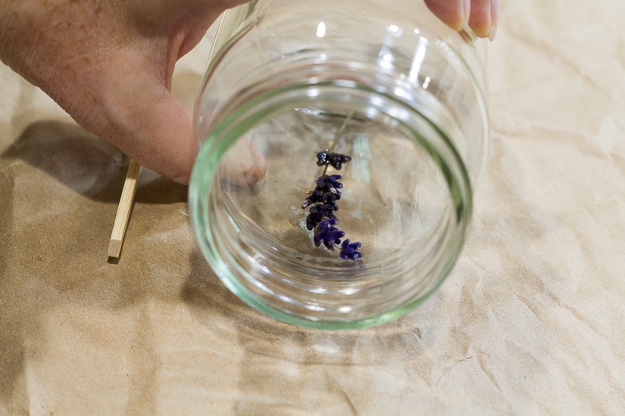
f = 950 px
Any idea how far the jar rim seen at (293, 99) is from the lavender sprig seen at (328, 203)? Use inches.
2.5

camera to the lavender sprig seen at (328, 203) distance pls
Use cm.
29.0

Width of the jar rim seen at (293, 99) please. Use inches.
2.8

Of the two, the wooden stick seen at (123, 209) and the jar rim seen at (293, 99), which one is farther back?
wooden stick

